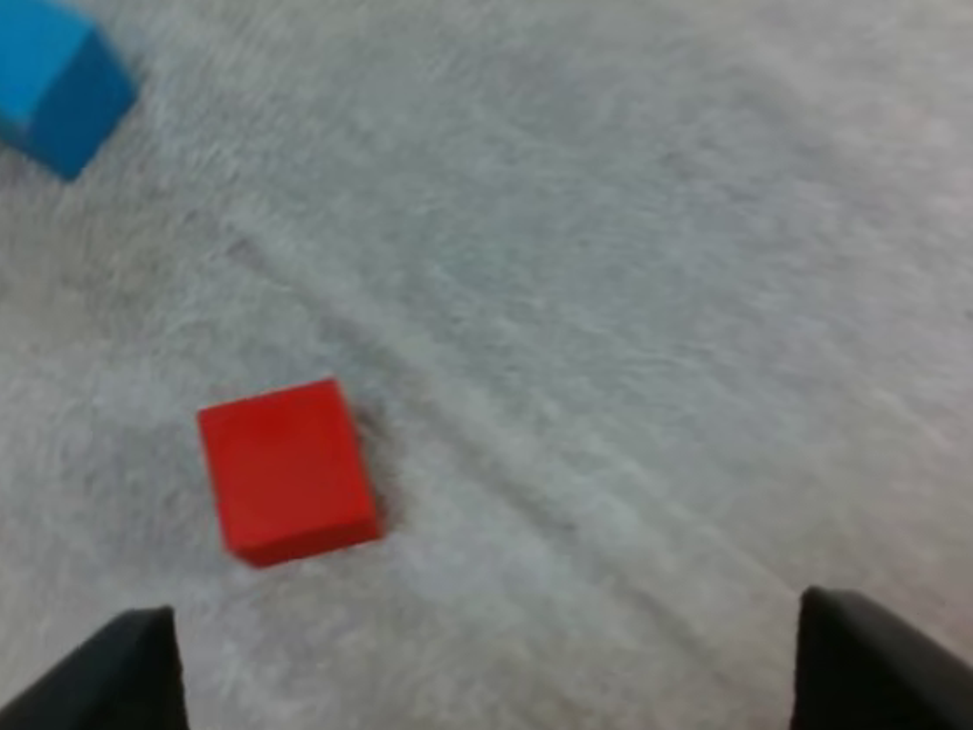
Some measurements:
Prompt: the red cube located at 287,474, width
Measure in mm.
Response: About 44 mm across.

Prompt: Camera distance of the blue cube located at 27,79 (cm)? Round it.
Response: Its depth is about 33 cm.

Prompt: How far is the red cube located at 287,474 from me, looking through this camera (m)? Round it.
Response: 0.30 m or so.

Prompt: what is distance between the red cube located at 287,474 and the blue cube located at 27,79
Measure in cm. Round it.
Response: Just about 15 cm.

